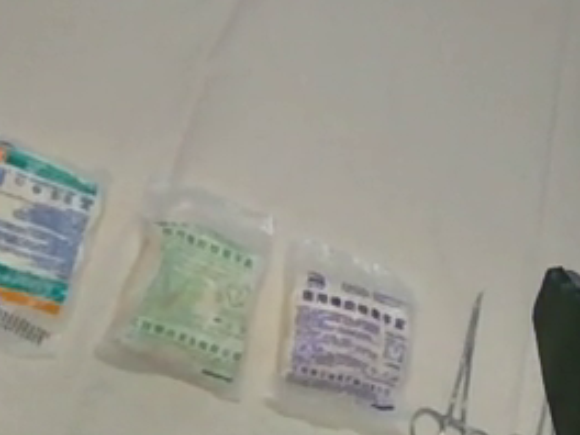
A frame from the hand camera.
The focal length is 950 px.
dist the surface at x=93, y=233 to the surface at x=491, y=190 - 31.2 cm.
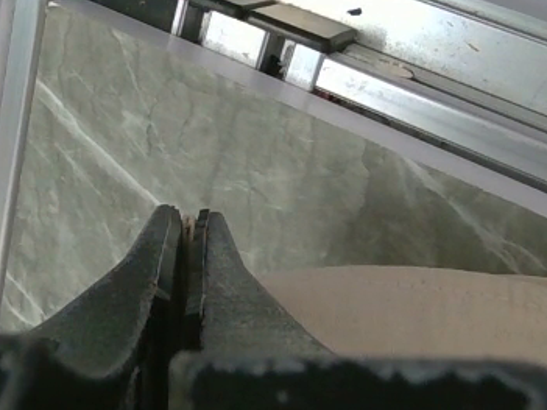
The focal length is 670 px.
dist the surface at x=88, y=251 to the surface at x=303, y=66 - 10.1 cm.
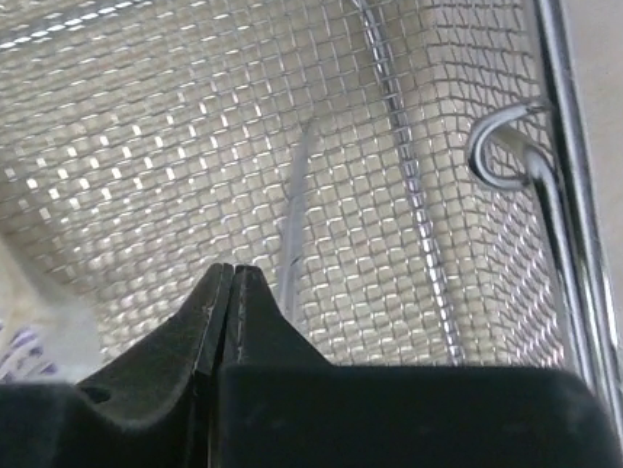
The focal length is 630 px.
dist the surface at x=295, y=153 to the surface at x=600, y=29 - 9.4 cm.
